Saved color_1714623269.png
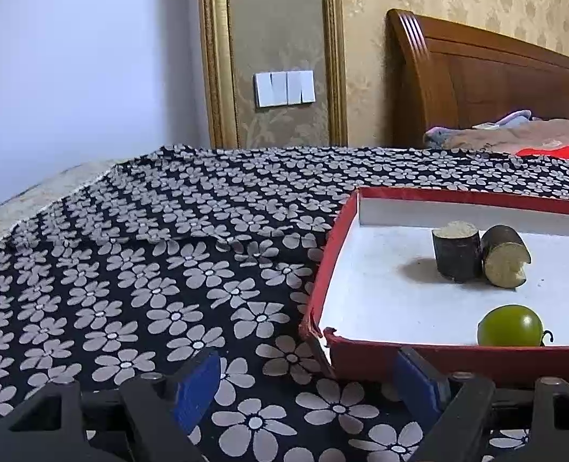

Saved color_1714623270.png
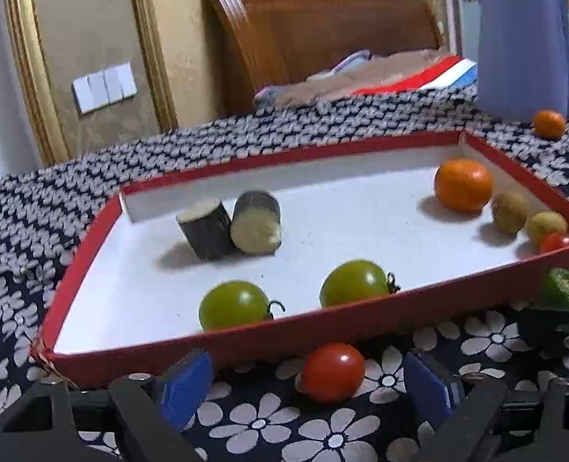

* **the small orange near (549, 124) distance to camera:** 40.7 cm
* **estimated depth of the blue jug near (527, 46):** 44.2 cm
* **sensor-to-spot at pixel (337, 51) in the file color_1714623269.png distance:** 107.0 cm
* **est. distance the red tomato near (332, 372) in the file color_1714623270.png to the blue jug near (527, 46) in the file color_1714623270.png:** 53.0 cm
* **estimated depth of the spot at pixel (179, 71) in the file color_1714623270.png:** 115.3 cm
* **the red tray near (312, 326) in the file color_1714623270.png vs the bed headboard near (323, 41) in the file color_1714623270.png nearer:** The red tray
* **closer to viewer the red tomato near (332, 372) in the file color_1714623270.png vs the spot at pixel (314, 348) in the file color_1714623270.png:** The red tomato near (332, 372) in the file color_1714623270.png
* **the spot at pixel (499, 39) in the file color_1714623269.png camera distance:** 142.3 cm
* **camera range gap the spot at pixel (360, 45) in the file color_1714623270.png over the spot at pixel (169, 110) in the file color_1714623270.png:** 55.5 cm
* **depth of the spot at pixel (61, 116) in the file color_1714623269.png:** 82.8 cm
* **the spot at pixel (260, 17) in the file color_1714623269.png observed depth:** 94.5 cm
